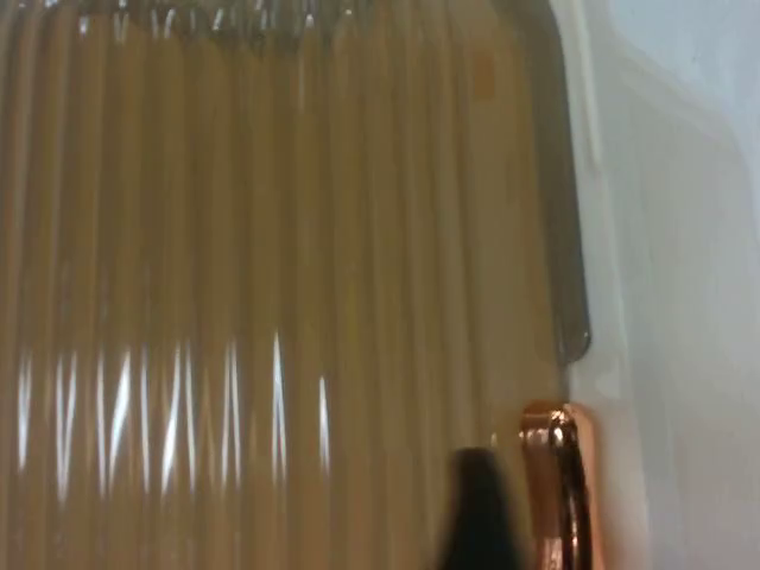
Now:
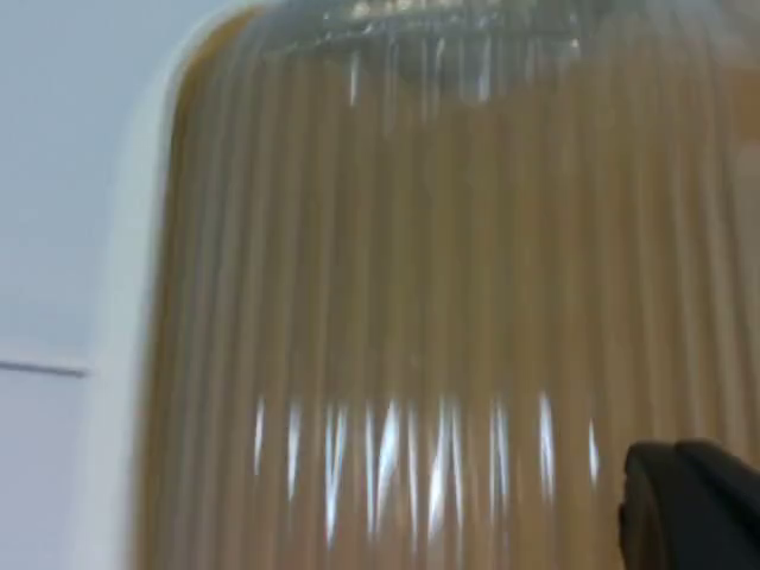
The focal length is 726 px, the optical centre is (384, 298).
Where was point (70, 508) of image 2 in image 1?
out of view
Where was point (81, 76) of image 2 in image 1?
out of view
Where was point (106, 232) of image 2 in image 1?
out of view
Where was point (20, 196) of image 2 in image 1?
out of view
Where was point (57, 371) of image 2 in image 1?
out of view
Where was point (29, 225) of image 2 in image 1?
out of view
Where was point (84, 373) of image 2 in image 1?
out of view
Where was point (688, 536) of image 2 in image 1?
on the gripper
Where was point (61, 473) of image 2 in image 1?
out of view
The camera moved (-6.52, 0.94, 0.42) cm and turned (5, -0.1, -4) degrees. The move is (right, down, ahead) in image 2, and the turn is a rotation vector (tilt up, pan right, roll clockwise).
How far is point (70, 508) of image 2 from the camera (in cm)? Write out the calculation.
Match in image 1: out of view, so can't triangulate
Estimated depth ≈ 40.8 cm
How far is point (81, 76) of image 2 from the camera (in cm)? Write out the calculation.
Match in image 1: out of view, so can't triangulate
Estimated depth ≈ 38.1 cm
